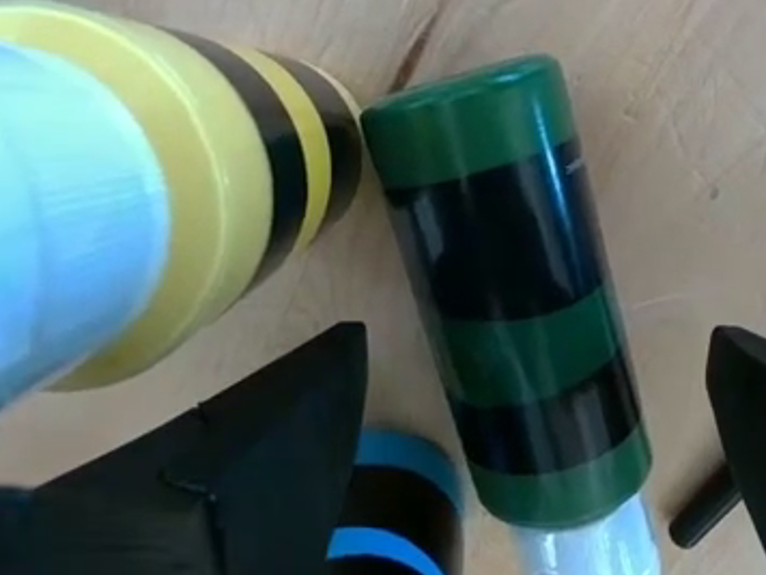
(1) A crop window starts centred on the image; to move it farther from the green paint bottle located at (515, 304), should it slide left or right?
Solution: left
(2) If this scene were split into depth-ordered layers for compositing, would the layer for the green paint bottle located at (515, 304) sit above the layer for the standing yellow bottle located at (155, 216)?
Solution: no
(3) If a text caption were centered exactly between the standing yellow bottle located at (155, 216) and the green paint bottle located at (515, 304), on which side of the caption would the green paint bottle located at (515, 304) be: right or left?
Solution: right
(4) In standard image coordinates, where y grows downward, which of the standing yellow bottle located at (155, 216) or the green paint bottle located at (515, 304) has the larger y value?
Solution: the green paint bottle
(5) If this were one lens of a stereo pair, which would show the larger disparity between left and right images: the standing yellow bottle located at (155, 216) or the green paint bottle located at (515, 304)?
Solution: the standing yellow bottle
